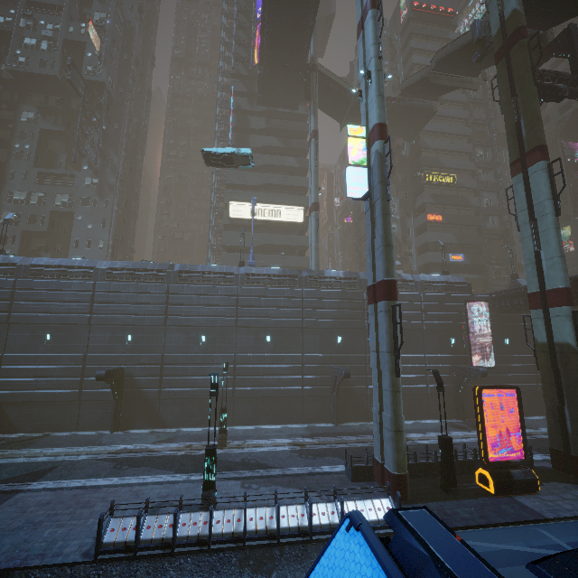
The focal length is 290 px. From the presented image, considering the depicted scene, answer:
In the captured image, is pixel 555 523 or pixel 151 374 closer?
pixel 555 523

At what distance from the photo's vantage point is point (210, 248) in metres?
42.4

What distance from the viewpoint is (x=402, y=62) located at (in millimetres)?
49062

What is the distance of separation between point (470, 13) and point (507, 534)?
9610 centimetres

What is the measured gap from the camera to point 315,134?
3338cm

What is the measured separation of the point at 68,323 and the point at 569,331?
1358 inches

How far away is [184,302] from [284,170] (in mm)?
27261

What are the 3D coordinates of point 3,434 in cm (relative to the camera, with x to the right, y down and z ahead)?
(-2143, 1094, 2167)

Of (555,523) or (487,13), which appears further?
(487,13)

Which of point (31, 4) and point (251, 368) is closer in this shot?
point (251, 368)

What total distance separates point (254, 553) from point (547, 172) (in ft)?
81.0

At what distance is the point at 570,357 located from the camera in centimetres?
1579

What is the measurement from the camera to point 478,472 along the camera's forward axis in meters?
14.4

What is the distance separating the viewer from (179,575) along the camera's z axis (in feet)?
31.0

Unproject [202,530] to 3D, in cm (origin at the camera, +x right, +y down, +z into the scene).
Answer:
(-309, 865, 1035)

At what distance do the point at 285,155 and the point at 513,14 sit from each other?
28680 millimetres

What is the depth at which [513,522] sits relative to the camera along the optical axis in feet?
38.2

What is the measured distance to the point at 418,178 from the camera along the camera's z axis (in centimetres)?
4359

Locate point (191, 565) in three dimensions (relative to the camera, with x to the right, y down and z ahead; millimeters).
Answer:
(-3274, 9249, 9656)

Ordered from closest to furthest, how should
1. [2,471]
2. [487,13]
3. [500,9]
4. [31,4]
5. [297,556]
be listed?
[297,556]
[2,471]
[500,9]
[487,13]
[31,4]

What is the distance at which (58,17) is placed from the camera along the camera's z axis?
4047 cm

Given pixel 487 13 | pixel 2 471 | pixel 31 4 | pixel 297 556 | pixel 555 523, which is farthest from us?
pixel 31 4

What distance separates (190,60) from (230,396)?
86.2 meters
